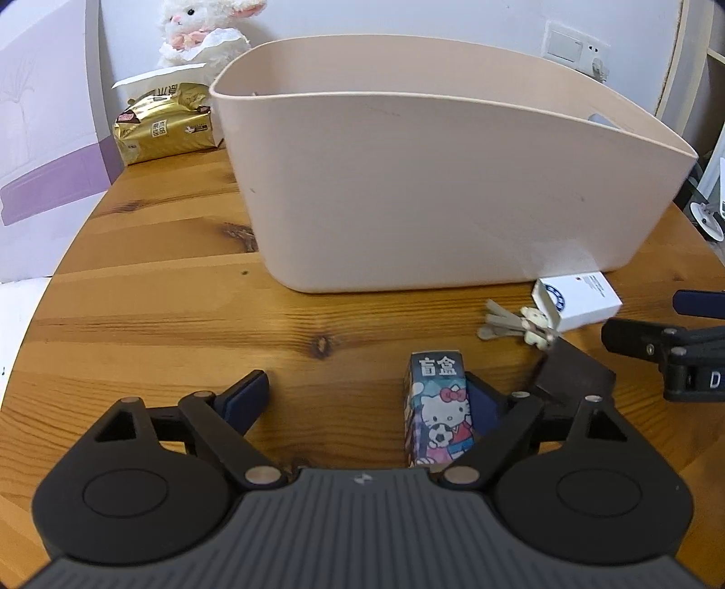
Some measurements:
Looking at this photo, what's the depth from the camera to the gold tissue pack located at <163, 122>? About 29.6 cm
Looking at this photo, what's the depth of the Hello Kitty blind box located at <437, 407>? About 12.3 cm
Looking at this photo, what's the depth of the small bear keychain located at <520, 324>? About 16.8 cm
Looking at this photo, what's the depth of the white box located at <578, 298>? About 18.1 cm
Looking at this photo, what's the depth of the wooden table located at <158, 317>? About 18.5 cm
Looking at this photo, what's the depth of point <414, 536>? About 4.4 cm
